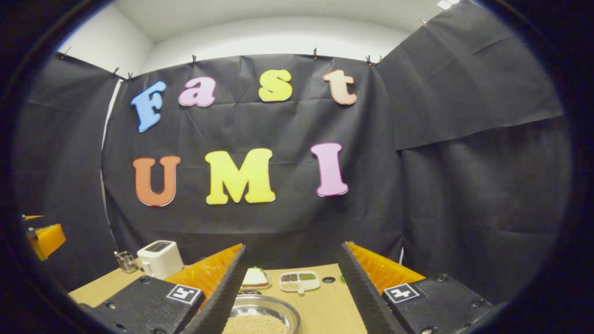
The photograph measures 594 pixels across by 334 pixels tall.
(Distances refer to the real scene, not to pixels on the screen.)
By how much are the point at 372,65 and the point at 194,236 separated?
1.739 metres

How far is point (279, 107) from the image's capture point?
41.14 inches

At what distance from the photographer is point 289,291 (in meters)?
0.565

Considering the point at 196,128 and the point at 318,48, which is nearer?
the point at 196,128

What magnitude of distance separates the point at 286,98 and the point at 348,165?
0.574 meters

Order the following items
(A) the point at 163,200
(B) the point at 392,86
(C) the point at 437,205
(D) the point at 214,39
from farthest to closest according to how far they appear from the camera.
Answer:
(D) the point at 214,39 → (B) the point at 392,86 → (A) the point at 163,200 → (C) the point at 437,205

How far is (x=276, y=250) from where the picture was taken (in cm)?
91.0

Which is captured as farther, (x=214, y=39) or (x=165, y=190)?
(x=214, y=39)

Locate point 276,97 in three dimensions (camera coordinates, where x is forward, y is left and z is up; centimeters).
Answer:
(105.6, 12.1, 47.1)

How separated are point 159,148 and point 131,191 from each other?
0.355 m

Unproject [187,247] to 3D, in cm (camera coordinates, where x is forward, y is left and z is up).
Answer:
(84.0, 61.3, -51.3)

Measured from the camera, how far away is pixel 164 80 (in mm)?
919

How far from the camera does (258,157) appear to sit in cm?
99.0

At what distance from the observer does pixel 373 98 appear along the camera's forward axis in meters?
1.074

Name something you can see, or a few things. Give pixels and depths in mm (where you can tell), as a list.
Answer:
- shallow steel pot [257, 327]
- divided dish [300, 280]: 640 mm
- small plate [254, 277]: 637 mm

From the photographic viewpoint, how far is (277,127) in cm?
103.4

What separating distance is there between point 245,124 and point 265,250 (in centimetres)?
79.4

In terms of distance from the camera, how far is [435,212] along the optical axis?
2.293 feet
